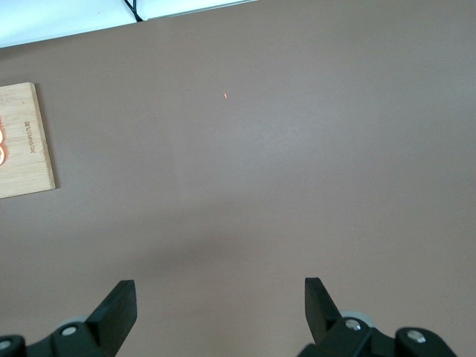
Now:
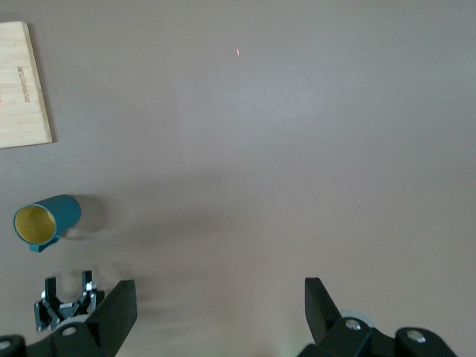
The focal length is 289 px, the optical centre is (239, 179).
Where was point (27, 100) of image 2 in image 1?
[32, 151]
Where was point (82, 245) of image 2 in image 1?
[84, 287]
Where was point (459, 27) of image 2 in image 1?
[427, 61]
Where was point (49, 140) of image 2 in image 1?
[52, 186]
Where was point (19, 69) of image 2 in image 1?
[26, 124]
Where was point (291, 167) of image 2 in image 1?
[283, 199]
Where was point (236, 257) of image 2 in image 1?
[235, 292]
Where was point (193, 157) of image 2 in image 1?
[188, 195]
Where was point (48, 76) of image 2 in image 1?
[52, 128]
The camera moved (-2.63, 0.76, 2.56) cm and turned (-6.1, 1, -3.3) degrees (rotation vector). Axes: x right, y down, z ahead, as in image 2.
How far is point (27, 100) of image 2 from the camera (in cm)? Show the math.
Match in image 1: (32, 151)
Lens distortion: small
Without the rotation = (32, 151) rotated by (6.1, -1, 3.3) degrees = (23, 106)
Shift in y = 106 - 100 = 6 px, too small to triangulate
Estimated depth ~ 58.0 cm
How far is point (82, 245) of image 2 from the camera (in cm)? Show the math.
Match in image 1: (84, 287)
Lens distortion: small
Without the rotation = (84, 287) rotated by (6.1, -1, 3.3) degrees = (77, 245)
Shift in x = 77 - 82 = -5 px, too small to triangulate
Estimated depth ~ 64.3 cm
